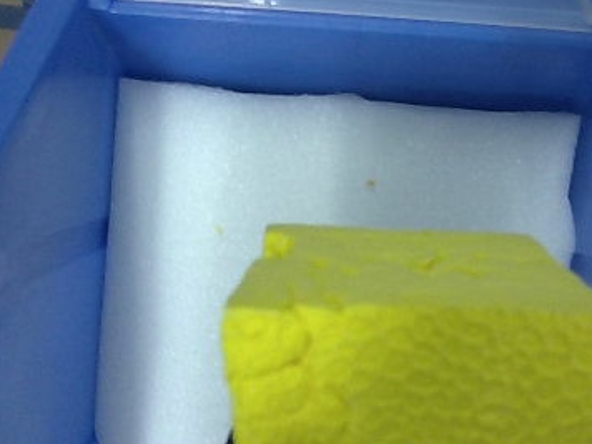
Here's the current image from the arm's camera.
the surface at <338, 93> depth beyond the surface at <7, 438> (centimetres): 5
depth to the surface at <220, 306> (centimetres): 29
the surface at <231, 35> to the surface at <7, 438> dist (centimetres): 14
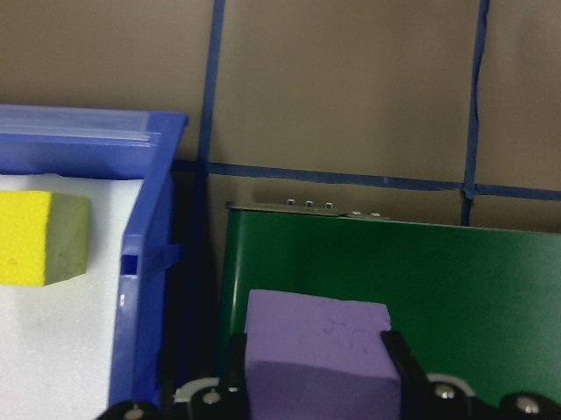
the surface at <260, 178> depth beyond the surface at <409, 330> (centimetres): 7
depth to the surface at <534, 52> (centimetres): 38
the surface at <534, 52> to the surface at <403, 303> dist (centimetres): 28
